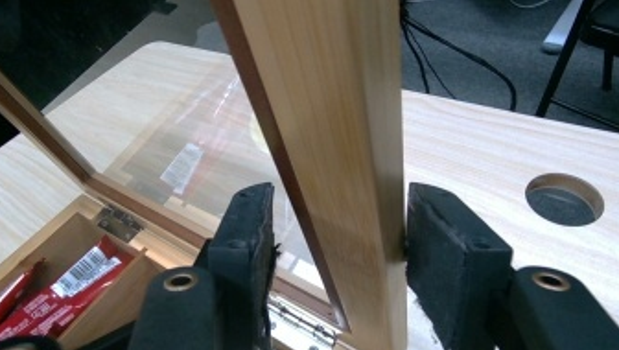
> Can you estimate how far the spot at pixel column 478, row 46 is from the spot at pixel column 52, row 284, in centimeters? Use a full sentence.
Between the spot at pixel column 52, row 284 and the spot at pixel column 478, row 46, the distance is 160.7 cm.
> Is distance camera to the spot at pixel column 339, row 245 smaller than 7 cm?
No
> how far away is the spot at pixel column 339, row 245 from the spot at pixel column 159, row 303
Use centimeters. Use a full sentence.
From the spot at pixel column 159, row 303 to the spot at pixel column 339, row 245 it is 4.9 cm.
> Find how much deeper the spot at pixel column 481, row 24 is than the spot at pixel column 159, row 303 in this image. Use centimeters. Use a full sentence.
How much farther the spot at pixel column 481, row 24 is than the spot at pixel column 159, row 303 from the camera: 156.0 cm.
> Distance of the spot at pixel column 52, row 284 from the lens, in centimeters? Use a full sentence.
The camera sees the spot at pixel column 52, row 284 at a depth of 23.3 cm.
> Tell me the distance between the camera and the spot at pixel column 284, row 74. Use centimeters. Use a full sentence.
The spot at pixel column 284, row 74 has a depth from the camera of 6.8 cm.
